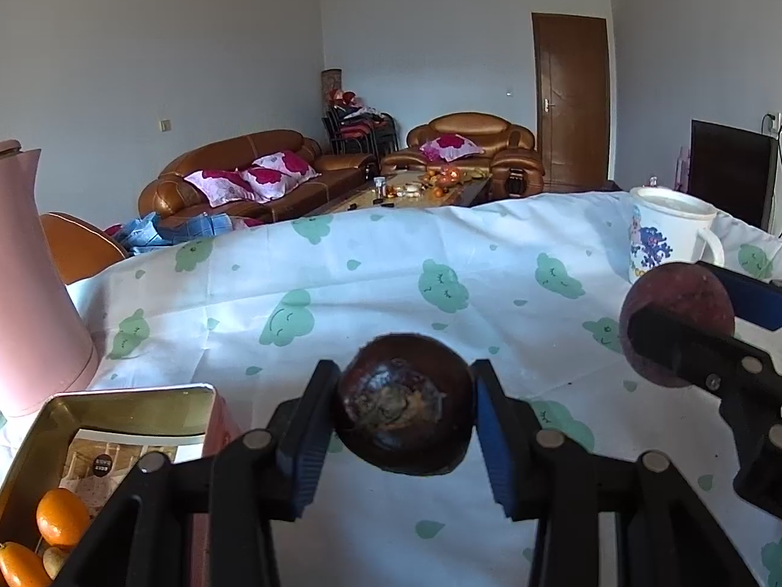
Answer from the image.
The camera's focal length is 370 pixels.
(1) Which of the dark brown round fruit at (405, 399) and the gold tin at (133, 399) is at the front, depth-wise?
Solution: the dark brown round fruit
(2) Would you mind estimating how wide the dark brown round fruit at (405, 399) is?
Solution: approx. 4.1 cm
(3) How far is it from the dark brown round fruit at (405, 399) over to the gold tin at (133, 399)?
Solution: approx. 18.8 cm
